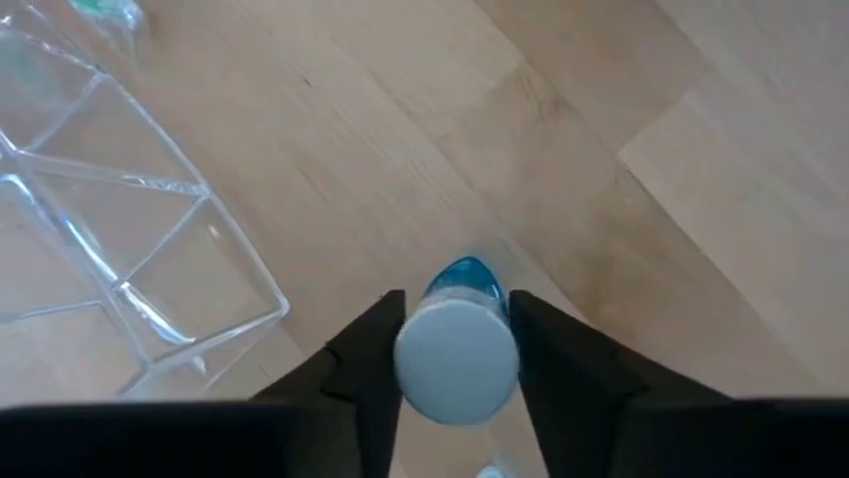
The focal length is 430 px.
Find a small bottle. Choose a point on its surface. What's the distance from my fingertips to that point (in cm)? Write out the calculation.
Where the fingertips would meet: pixel (464, 309), depth ≈ 10.9 cm
Small bottle: pixel (455, 344), depth ≈ 7.6 cm
Ahead = object depth − fingertip depth = 7.6 − 10.9 = -3.3 cm
Right of the fingertips ≈ -0.5 cm
Down from the fingertips ≈ 0.1 cm
Straight-line distance = √(ahead² + right² + down²) = √((-3.3)² + (-0.5)² + 0.1²) = 3.3 cm
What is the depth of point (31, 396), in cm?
18.6
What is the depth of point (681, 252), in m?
0.159
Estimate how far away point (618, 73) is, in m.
0.160
